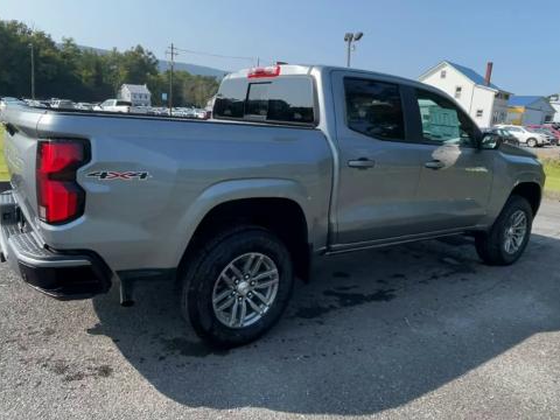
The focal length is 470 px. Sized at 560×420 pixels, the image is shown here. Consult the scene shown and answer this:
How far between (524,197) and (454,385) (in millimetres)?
3598

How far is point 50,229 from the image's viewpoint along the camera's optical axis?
2557 millimetres

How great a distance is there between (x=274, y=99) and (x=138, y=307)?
6.92 feet

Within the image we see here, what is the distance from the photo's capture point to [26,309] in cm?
361

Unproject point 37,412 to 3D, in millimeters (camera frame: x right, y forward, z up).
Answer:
(-1273, 2468, -1064)

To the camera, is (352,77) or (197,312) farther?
(352,77)

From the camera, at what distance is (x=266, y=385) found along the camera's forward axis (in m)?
2.88

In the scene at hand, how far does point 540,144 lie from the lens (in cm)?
3458

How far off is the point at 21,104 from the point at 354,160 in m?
2.57

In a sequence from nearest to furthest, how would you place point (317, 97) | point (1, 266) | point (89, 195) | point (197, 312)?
point (89, 195) → point (197, 312) → point (317, 97) → point (1, 266)

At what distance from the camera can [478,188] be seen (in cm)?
494

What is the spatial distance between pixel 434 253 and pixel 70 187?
4.73m

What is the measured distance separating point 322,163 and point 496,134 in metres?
2.37

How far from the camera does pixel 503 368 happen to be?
326 centimetres

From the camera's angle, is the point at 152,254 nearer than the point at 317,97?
Yes

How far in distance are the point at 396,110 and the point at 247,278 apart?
199 centimetres

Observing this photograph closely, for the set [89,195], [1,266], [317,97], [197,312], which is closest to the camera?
[89,195]

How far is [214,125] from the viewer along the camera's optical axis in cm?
290

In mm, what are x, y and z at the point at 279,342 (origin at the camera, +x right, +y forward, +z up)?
(-5, 3432, -957)

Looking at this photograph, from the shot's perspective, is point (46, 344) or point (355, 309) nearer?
point (46, 344)

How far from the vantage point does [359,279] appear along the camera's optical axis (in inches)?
192

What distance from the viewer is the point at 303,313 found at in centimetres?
396

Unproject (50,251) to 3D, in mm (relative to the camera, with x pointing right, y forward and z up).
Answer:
(-1295, 2653, -234)
